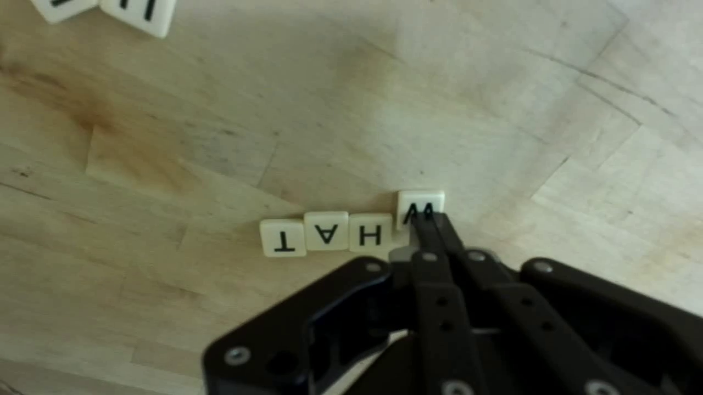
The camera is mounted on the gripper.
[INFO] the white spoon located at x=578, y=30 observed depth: not in frame
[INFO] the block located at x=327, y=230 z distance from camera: 0.172 m
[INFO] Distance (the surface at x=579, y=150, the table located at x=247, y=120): 0.128 m
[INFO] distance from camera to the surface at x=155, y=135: 0.148 m
